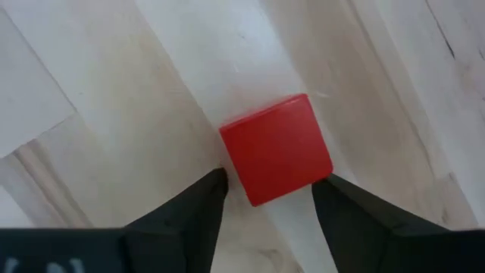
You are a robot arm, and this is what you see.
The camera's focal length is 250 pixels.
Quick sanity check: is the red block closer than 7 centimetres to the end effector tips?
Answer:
Yes.
